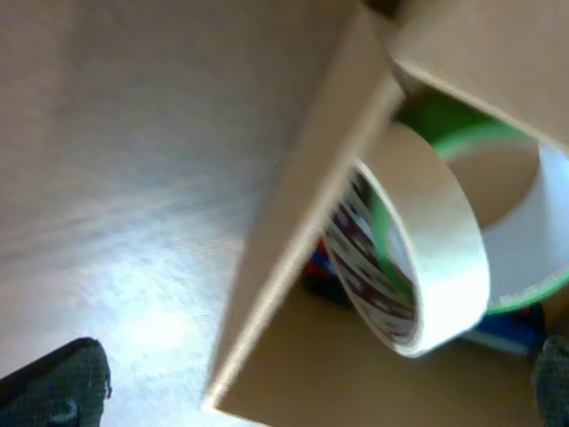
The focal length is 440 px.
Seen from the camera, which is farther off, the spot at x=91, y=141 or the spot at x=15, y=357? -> The farther one is the spot at x=15, y=357.
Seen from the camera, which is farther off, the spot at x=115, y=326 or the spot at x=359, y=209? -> The farther one is the spot at x=115, y=326.
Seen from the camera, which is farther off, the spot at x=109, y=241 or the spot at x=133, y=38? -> The farther one is the spot at x=109, y=241.
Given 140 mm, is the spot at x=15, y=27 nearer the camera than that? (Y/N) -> N
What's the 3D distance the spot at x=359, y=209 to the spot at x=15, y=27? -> Around 167 mm, point to point.
